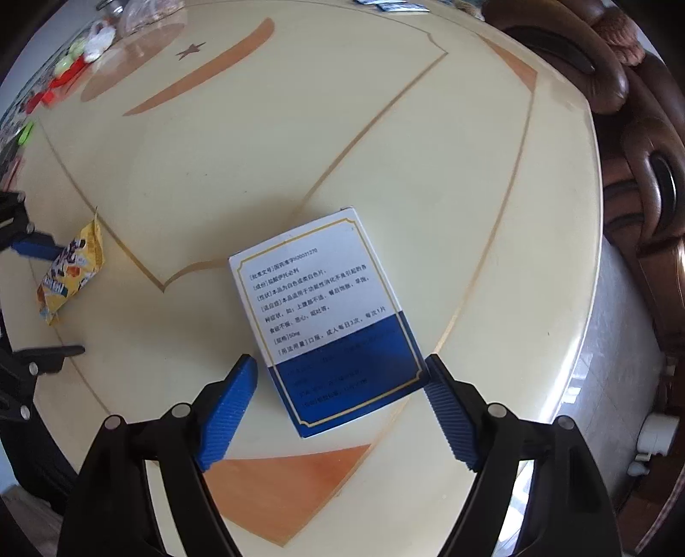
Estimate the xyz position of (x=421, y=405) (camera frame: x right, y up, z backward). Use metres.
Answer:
(0.039, -0.055, -0.112)

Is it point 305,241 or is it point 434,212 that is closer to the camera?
point 305,241

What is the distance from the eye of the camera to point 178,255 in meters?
0.118

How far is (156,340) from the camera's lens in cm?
11.1

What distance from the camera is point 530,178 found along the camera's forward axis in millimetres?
136

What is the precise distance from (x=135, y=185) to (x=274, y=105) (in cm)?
10.6

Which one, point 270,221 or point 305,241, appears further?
point 270,221

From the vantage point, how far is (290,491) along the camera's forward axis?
0.336ft

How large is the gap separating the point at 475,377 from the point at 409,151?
0.128m

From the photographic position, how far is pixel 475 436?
2.42 inches

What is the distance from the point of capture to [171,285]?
116mm

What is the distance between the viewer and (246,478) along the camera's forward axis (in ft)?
0.335

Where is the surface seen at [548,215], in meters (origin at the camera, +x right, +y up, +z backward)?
(0.142, 0.050, -0.132)

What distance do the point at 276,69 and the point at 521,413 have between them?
28.3cm

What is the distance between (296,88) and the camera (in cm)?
13.9

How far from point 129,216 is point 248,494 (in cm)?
17.5
